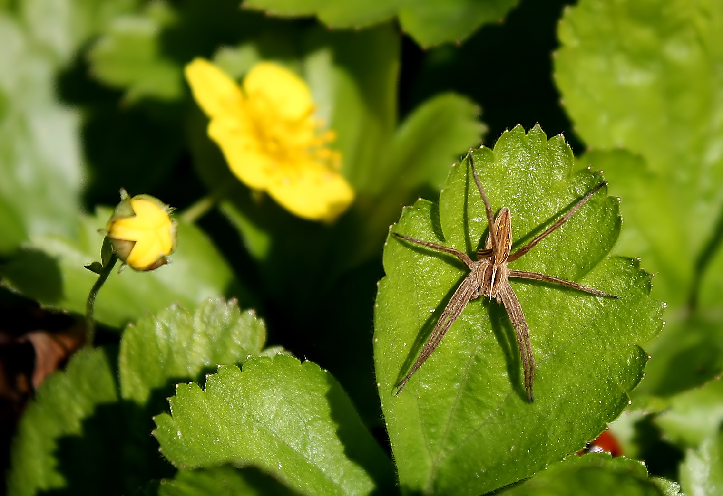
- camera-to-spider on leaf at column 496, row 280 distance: 4.0 inches
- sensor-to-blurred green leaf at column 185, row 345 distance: 4.4 inches
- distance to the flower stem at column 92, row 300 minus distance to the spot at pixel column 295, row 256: -1.2 inches
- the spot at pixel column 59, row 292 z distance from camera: 4.8 inches
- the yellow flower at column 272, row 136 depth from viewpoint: 5.4 inches
